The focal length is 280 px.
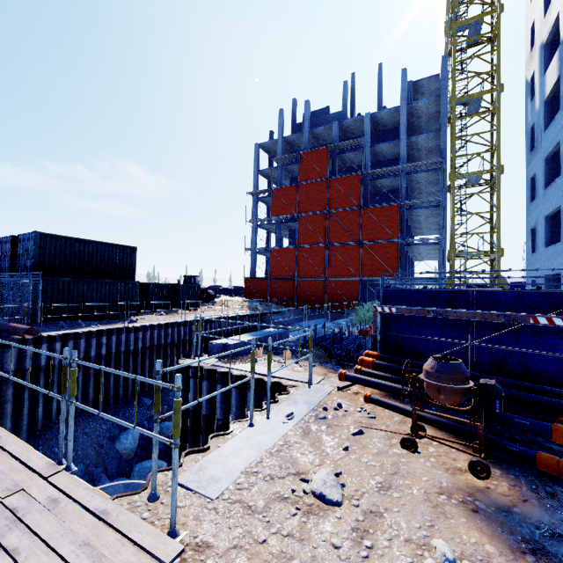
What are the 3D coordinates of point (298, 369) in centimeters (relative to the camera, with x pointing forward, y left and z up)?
(789, -48, -248)

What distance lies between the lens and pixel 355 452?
3.82 metres

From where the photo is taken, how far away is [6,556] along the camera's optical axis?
7.36 ft

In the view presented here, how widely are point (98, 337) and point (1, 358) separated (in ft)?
11.8

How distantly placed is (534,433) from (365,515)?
10.3ft

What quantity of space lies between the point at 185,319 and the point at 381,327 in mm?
15255

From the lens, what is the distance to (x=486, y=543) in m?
2.51

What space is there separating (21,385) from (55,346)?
1.81m

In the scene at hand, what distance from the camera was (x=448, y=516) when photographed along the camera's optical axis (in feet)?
9.12

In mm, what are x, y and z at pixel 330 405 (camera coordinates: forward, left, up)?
(5410, -938, -2392)

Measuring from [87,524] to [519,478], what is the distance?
15.6 feet

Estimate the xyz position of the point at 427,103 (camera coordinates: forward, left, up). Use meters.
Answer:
(31.48, -16.38, 19.92)

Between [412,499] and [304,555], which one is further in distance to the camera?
[412,499]

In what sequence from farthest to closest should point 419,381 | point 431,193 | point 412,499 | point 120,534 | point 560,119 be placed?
point 431,193, point 560,119, point 419,381, point 412,499, point 120,534

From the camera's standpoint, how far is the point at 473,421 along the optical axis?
367cm

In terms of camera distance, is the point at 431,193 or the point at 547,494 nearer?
the point at 547,494

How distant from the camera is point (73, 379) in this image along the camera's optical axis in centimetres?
339

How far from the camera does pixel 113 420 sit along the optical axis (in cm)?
297

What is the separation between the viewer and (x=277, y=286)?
36.5m

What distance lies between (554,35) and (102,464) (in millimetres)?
37172

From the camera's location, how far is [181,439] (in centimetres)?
820

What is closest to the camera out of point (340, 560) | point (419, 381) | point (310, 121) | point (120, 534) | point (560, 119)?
point (340, 560)

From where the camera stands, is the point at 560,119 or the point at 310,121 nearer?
the point at 560,119
